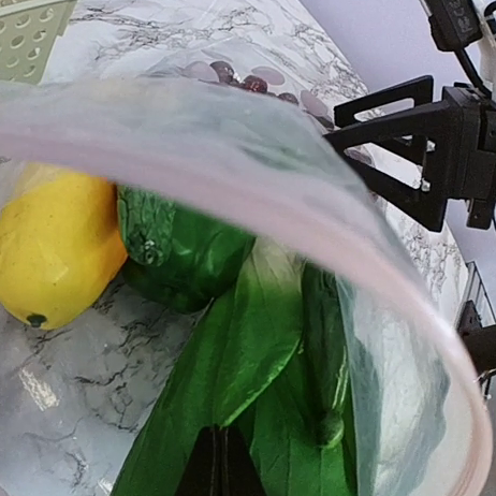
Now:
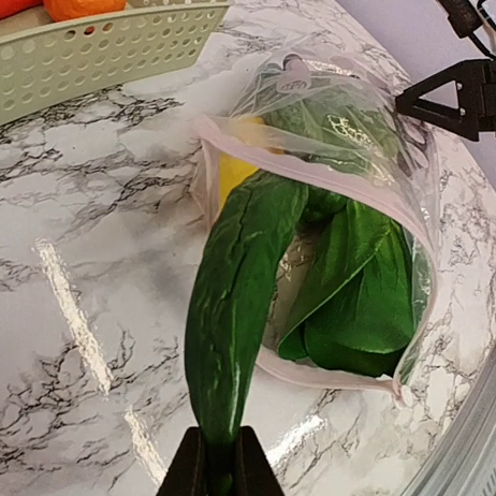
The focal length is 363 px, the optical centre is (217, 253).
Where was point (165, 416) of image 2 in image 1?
out of view
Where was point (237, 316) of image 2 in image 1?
moved
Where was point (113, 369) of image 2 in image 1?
out of view
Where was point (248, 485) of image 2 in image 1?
on the gripper
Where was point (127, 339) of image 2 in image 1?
out of view
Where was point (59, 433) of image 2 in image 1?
out of view
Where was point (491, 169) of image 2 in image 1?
hidden
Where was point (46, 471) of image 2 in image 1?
out of view
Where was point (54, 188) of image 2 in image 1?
out of view
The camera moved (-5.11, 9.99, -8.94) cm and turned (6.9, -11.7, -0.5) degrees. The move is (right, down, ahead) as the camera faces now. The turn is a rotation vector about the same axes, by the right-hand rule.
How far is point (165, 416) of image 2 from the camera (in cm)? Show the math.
In image 1: out of view, so can't triangulate
Depth ≈ 19.3 cm
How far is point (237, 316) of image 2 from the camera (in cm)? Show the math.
In image 1: it moved, so can't triangulate
Depth ≈ 9.7 cm
